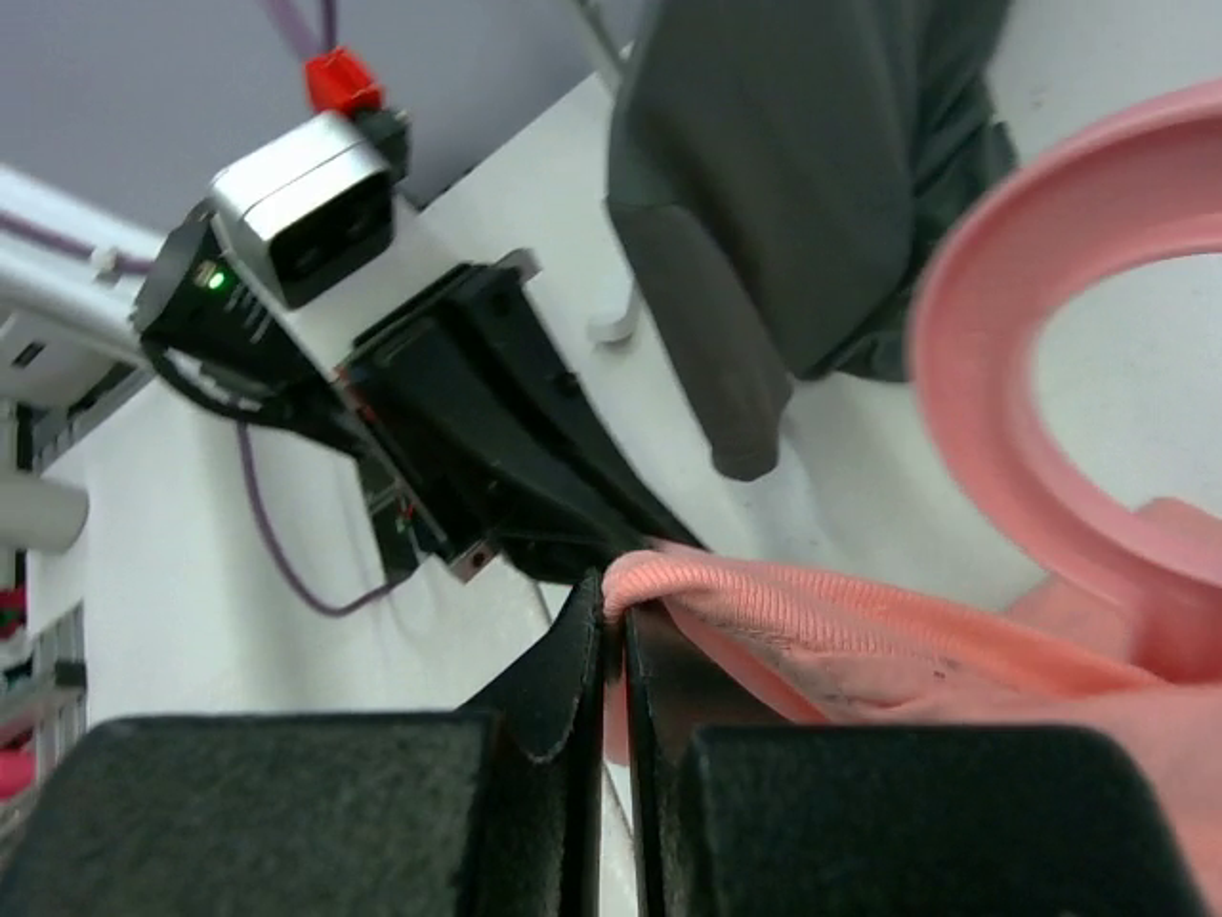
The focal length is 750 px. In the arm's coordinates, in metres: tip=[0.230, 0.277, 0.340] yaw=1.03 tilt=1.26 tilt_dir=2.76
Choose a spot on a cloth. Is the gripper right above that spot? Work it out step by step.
Cloth: pixel (804, 144)
Spot straight below the gripper: (882, 674)
Gap right in the image ≈ 0.015 m, after correcting for the viewing angle (in raw pixels, the point is left of the landing spot)
Gap up in the image ≈ 0.239 m
Image right, in the arm's axes = (cos(yaw), sin(yaw)) = (cos(1.03), sin(1.03)) = (0.515, 0.857)
Image up, in the arm's axes = (-sin(yaw), cos(yaw)) = (-0.857, 0.515)
Move = gap right * image right + gap up * image up = 0.015 * (0.515, 0.857) + 0.239 * (-0.857, 0.515) = (-0.197, 0.136) m
New position = tip + move = (0.230, 0.277) + (-0.197, 0.136) = (0.033, 0.413) m
Distance to move = sqrt((-0.197)^2 + 0.136^2) = 0.239 m
Lined up (within 0.02 m)? 0.239 >= 0.02, so no
